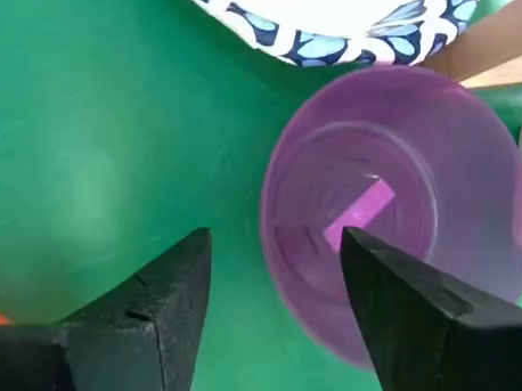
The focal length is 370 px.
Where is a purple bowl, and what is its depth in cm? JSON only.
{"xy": [397, 164], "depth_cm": 16.8}
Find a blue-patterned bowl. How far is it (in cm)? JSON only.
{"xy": [427, 21], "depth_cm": 14.9}
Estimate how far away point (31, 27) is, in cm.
16.1
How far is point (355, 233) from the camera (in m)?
0.102
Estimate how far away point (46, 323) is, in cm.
14.9
